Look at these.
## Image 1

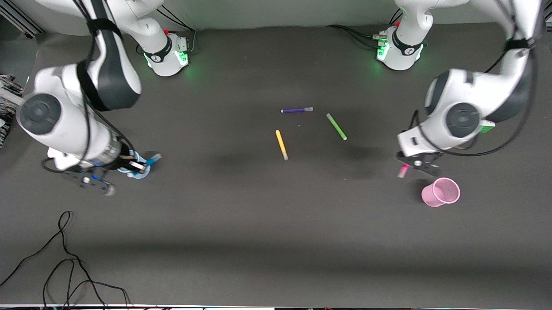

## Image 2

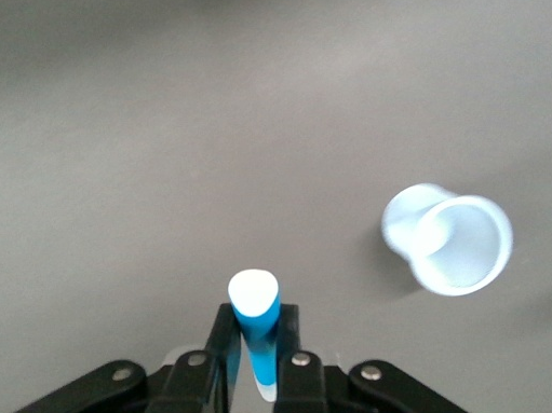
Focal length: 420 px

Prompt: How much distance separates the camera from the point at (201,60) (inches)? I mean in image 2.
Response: 16.4

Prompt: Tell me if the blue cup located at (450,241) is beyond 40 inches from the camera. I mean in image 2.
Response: no

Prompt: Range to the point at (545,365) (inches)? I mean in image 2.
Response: 20.3

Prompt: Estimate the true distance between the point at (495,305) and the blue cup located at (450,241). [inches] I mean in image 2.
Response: 4.3

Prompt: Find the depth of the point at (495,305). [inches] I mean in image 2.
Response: 19.5

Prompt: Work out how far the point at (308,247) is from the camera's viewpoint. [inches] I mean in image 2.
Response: 18.2

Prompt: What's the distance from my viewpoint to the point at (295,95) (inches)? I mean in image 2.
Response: 16.9

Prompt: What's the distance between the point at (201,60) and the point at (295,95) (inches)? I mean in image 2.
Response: 4.0

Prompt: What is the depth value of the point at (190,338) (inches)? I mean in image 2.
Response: 18.6

